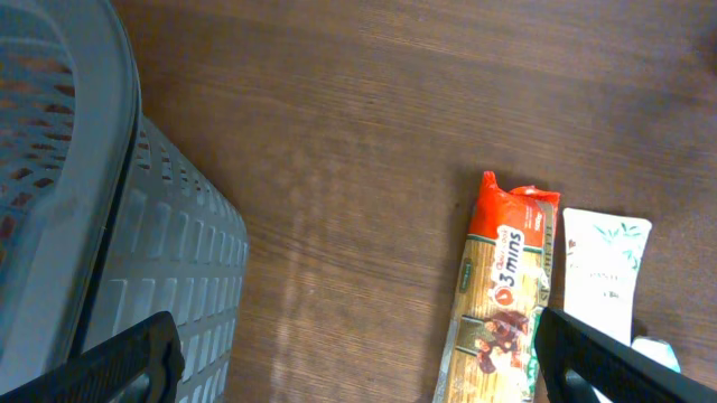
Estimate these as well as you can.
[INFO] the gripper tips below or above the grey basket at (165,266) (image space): below
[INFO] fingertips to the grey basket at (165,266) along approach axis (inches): 3.3
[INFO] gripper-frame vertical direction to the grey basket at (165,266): down
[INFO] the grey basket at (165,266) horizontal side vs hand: left
